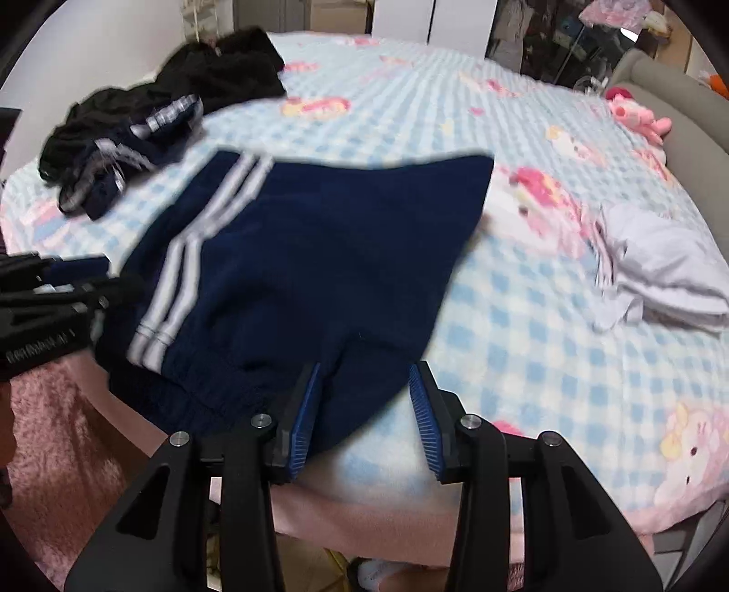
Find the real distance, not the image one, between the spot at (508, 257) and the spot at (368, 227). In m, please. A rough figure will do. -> 0.12m
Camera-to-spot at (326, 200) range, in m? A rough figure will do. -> 0.18m
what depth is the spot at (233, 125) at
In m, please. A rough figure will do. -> 0.29m
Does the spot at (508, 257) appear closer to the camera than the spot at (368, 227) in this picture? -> No
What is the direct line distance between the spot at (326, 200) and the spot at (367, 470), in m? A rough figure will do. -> 0.17m
